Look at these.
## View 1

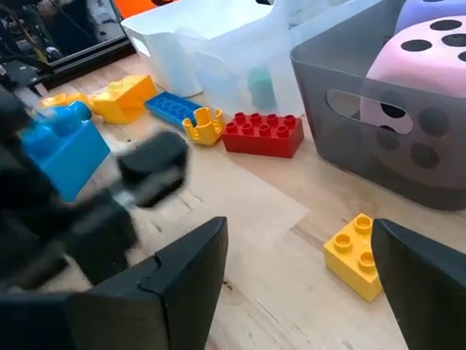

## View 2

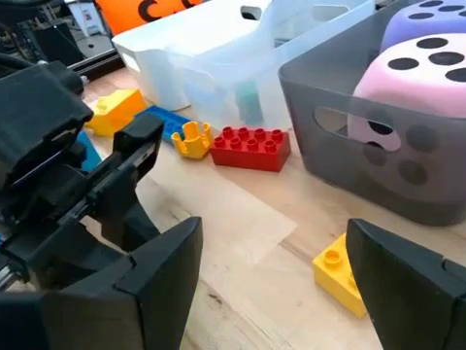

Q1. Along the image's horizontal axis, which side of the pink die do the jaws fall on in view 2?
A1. Left

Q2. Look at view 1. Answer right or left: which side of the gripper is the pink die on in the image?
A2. Right

